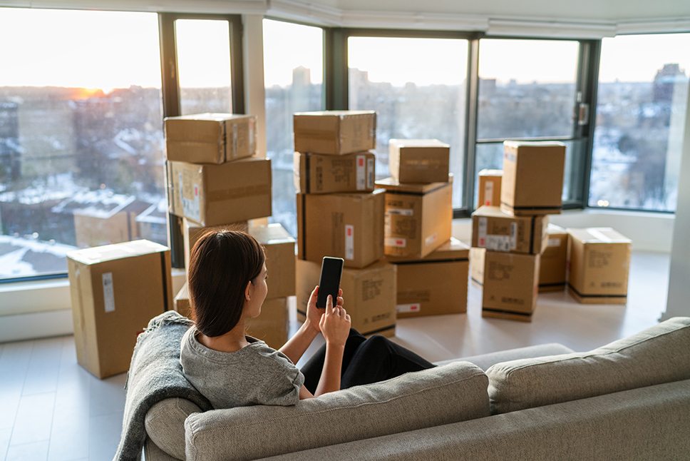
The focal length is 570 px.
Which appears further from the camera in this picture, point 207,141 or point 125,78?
point 125,78

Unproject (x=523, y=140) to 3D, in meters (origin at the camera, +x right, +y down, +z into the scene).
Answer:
(1.57, -0.79, 5.03)

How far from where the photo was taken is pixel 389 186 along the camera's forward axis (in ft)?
11.4

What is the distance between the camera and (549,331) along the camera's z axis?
3387 mm

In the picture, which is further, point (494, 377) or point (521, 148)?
point (521, 148)

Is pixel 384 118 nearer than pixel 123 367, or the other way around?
pixel 123 367

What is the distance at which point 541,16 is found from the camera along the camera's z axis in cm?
461

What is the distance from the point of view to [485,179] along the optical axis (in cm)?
411

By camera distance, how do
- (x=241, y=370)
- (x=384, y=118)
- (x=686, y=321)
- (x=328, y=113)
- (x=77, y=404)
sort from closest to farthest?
(x=241, y=370) < (x=686, y=321) < (x=77, y=404) < (x=328, y=113) < (x=384, y=118)

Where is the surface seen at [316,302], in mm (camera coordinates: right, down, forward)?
(-82, 210, 1663)

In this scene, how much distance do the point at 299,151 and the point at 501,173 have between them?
1.69 metres

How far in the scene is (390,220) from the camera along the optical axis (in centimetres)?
352

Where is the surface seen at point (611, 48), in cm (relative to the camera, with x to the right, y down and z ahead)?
(233, -159, 502)

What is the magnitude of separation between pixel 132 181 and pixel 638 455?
303cm

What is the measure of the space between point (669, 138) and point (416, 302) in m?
3.02

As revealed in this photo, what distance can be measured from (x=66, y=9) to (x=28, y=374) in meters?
1.92

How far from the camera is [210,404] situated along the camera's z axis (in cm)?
129

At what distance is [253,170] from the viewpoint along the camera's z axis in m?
2.93

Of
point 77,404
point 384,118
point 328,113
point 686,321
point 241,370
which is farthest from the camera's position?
point 384,118

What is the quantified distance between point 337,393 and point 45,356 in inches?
93.7

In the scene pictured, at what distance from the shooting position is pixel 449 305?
143 inches

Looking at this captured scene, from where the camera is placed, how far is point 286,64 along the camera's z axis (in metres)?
3.87

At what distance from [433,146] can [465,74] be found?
1.55 meters
